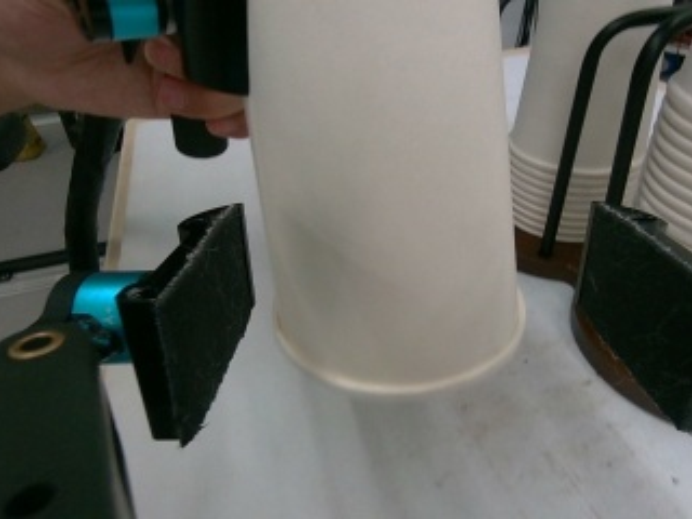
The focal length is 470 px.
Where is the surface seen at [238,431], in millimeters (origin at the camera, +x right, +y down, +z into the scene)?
(-43, 70, 194)

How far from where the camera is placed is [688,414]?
0.074 metres

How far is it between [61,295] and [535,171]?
0.219 m

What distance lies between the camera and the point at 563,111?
0.709 ft

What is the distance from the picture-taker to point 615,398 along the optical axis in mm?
185

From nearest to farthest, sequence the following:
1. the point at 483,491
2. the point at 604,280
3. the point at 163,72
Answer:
1. the point at 604,280
2. the point at 483,491
3. the point at 163,72

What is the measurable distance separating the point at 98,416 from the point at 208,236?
0.138 feet

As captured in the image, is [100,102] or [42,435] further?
[100,102]

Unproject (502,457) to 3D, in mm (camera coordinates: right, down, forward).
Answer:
(59, 74, 172)

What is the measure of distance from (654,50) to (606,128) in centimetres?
6.4

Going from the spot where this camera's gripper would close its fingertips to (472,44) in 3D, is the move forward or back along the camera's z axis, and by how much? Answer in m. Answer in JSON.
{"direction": "back", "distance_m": 0.020}

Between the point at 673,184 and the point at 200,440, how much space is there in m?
0.203

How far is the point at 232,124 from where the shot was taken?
206 millimetres

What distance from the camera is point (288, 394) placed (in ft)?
0.676

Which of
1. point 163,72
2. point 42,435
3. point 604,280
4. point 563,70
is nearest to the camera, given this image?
point 42,435

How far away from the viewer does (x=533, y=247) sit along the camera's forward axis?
250mm

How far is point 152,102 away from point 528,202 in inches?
7.54

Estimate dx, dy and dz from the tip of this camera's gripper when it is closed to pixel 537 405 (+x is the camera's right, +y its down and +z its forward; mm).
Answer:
(62, 53, 76)

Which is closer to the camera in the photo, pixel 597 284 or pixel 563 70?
pixel 597 284

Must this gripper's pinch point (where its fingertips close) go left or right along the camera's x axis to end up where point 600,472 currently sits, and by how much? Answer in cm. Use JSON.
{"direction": "right", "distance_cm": 7.5}

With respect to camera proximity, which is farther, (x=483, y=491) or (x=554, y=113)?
(x=554, y=113)

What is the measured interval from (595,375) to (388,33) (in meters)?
0.174

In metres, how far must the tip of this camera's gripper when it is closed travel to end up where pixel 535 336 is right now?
0.131

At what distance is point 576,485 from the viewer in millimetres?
160

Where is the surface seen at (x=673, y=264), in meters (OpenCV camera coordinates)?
(0.056, 0.001, 0.076)

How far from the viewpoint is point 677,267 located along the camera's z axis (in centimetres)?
7.5

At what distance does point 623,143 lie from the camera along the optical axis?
6.69 inches
